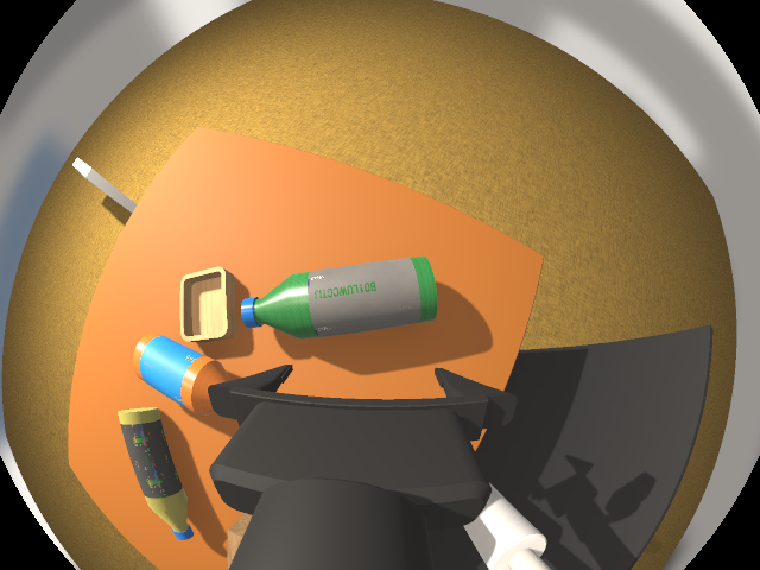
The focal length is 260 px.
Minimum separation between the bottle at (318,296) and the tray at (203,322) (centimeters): 3.1
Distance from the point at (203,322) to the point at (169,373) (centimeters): 8.3
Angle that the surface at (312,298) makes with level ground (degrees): 3
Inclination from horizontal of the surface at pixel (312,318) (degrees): 34
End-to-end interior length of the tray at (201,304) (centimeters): 7.0
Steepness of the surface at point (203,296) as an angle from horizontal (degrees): 0
